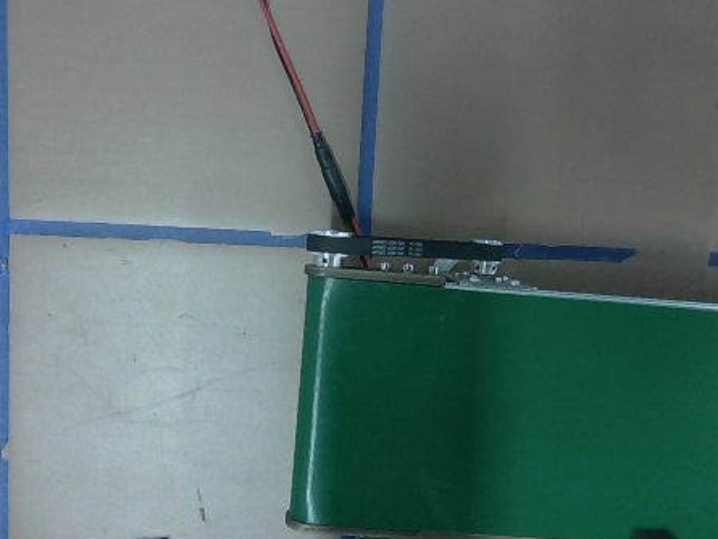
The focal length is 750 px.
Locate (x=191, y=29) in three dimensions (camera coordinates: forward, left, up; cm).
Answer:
(48.2, 10.8, 15.5)

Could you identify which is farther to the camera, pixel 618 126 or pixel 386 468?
pixel 618 126

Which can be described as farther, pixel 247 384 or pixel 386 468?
pixel 247 384

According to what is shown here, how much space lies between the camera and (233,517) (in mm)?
518

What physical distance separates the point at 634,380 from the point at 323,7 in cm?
30.3

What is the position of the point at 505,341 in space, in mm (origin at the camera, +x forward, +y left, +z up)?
(441, -86, -42)

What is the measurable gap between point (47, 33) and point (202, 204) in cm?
14.6

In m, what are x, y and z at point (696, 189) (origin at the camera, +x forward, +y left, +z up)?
(0.515, -0.228, 0.054)

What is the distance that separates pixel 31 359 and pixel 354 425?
0.748 ft

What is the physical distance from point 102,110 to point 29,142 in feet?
0.171

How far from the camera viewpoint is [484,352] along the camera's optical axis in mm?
440

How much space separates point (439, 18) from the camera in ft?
1.614

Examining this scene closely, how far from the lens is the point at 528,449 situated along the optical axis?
44.8 centimetres

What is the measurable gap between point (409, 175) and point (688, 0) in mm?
216

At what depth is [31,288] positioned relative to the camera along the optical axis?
49.3cm

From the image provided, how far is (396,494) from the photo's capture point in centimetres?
44.4

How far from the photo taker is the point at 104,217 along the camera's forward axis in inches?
19.34

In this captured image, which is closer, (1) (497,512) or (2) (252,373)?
(1) (497,512)

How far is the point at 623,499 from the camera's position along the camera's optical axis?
45.4 centimetres

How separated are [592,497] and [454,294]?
0.495 ft

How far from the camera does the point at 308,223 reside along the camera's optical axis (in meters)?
0.500
